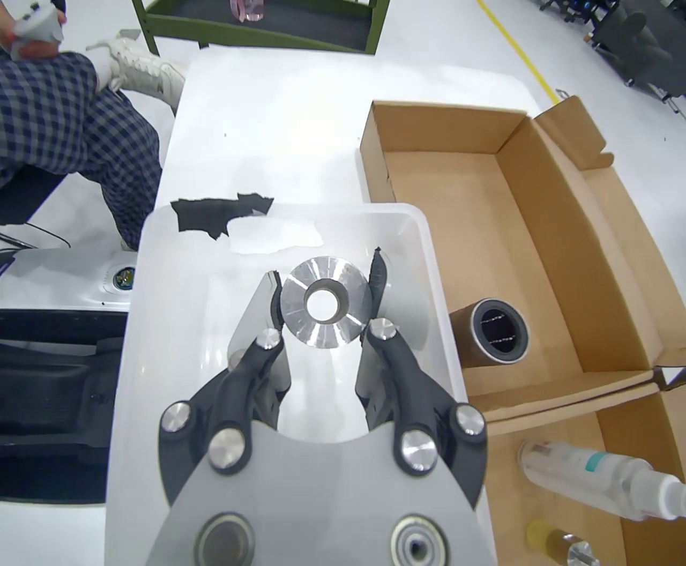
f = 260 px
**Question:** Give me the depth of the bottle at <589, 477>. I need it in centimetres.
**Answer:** The distance between the lens and the bottle at <589, 477> is 15.4 centimetres.

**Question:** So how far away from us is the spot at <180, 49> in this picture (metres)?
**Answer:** From the viewpoint of this photo, the spot at <180, 49> is 1.165 metres away.

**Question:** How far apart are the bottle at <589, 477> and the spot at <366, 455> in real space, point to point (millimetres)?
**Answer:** The actual distance between the bottle at <589, 477> and the spot at <366, 455> is close to 222 millimetres.

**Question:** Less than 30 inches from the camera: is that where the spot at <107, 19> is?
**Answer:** no

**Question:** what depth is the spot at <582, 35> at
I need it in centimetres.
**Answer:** The camera is separated from the spot at <582, 35> by 226.9 centimetres.

